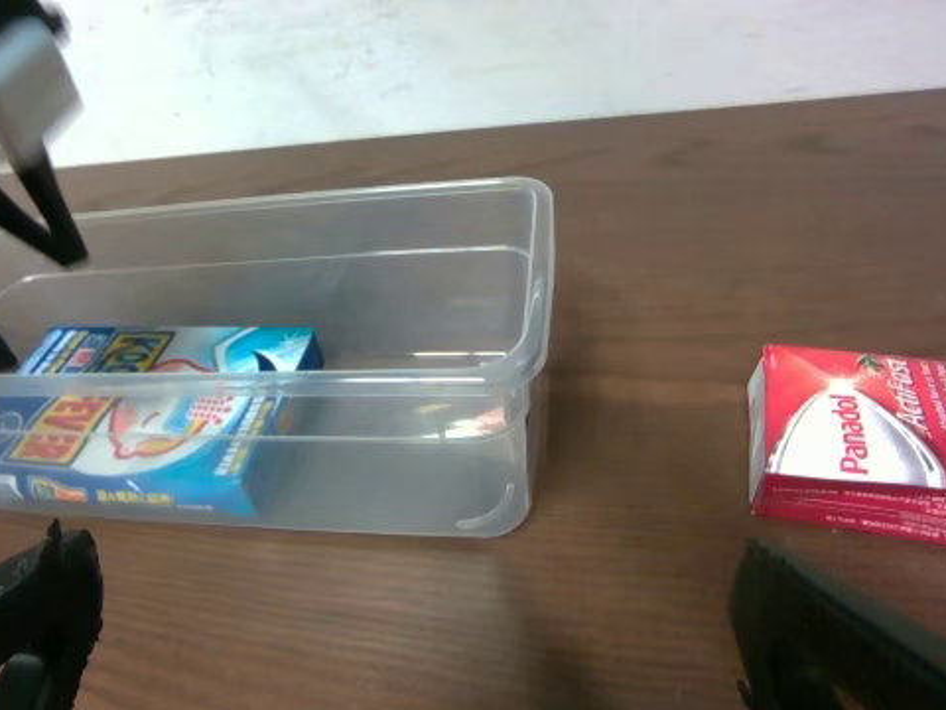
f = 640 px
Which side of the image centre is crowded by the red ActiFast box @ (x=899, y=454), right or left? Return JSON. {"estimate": "right"}
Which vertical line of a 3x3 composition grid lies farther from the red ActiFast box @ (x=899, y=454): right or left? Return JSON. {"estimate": "left"}
